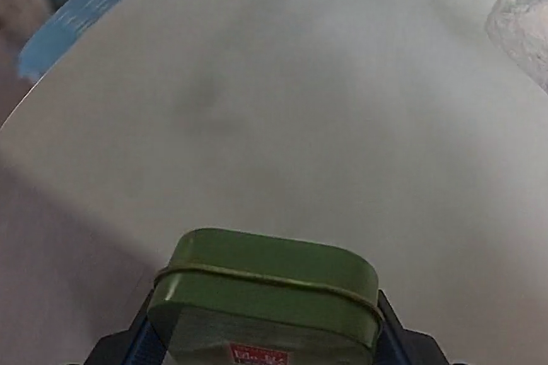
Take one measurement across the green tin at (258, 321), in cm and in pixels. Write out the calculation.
Actual size ≈ 5.9 cm
Edge pixels: (147, 305), (377, 340)
Apparent size = √((377 − 147)² + (340 − 305)²) = 233 px
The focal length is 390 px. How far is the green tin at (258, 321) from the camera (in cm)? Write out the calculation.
Depth = focal length × actual size / apparent size = 390 × 5.9 / 233 = 9.9 cm
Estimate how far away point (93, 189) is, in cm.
26.4
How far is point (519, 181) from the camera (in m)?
0.243
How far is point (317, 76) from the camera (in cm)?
29.0
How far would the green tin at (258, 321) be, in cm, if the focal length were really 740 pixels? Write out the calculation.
Depth = focal length × actual size / apparent size = 740 × 5.9 / 233 = 18.7 cm
